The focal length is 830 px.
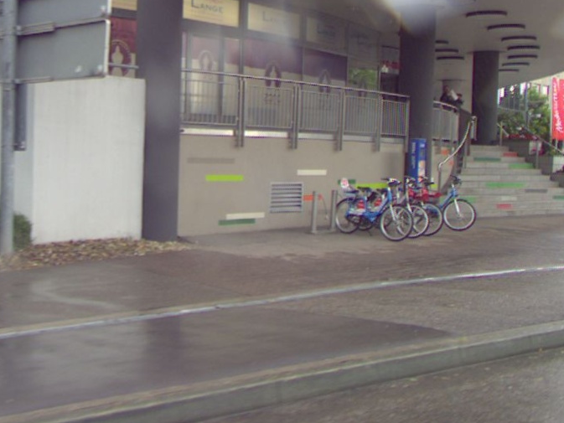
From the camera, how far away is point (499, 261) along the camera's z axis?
548 inches

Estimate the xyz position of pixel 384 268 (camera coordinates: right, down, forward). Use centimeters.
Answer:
(135, 76, 1242)

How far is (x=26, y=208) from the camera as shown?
11898 millimetres

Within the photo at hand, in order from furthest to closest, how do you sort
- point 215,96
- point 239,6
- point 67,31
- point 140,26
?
point 239,6
point 215,96
point 140,26
point 67,31

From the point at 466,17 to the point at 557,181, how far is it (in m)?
6.99

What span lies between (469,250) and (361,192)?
99.6 inches

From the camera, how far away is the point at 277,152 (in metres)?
16.7

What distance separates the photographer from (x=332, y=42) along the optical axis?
73.1 feet

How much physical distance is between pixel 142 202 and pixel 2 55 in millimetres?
3775

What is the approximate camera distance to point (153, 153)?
1377cm

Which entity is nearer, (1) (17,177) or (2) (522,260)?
(1) (17,177)

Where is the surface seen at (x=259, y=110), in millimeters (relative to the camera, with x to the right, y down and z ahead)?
(-451, -1823, 15993)

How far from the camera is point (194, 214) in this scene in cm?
1502

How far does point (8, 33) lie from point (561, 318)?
23.9 feet

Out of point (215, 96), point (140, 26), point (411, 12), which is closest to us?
point (140, 26)

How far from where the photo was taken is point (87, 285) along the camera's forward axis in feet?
30.9

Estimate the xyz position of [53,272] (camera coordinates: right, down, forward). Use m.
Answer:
(-2.80, 0.75, 10.06)

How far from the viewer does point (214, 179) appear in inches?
603

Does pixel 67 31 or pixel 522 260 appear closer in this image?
pixel 67 31

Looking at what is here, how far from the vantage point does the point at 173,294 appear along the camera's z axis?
30.0 feet

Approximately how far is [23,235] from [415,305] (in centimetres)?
575

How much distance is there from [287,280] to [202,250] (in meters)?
2.42
